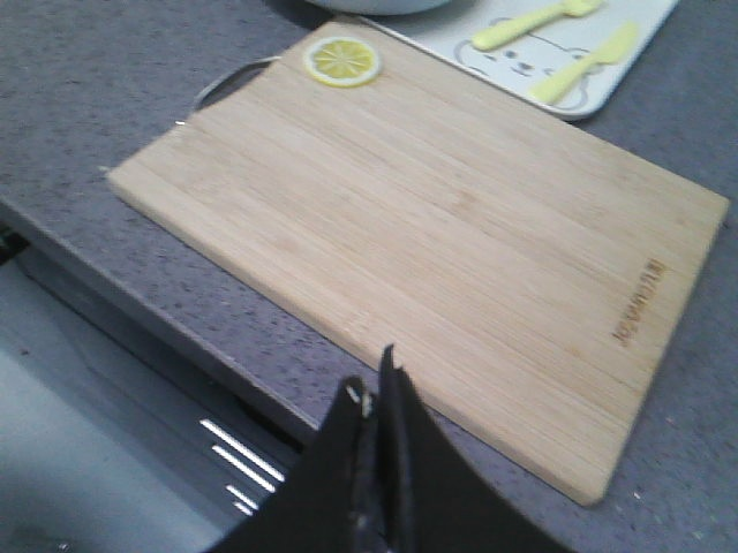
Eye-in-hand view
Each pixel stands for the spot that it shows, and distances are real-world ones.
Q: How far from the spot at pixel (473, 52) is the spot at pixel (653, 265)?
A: 23.6 cm.
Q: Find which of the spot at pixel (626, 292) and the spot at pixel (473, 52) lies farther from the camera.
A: The spot at pixel (473, 52).
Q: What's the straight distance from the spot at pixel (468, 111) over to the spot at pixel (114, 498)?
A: 98.4 cm.
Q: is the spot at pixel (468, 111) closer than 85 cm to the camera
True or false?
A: True.
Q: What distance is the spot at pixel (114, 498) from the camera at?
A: 104.2 cm.
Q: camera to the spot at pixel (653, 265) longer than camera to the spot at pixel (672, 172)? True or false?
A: False.
